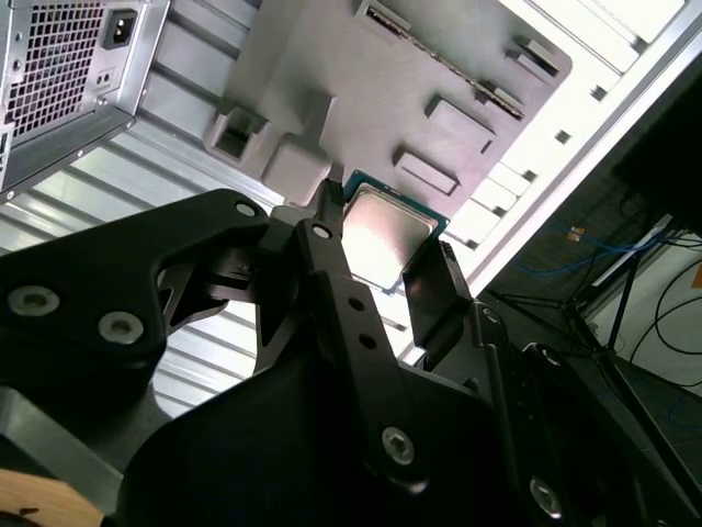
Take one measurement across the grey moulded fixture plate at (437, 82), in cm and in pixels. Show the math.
Physical size ≈ 23.0 cm
Opposite edges: (237, 62), (530, 120)
Size in the image = sqrt((530 - 237)^2 + (120 - 62)^2) = 299 px
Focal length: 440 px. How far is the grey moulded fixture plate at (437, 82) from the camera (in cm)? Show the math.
Depth = focal length * physical size / size in the image = 440 * 23.0 / 299 = 33.8 cm
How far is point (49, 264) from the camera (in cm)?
6.9
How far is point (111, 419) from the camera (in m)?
0.062
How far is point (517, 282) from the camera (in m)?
1.462
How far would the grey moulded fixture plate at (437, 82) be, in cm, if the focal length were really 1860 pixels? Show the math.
Depth = focal length * physical size / size in the image = 1860 * 23.0 / 299 = 143.1 cm
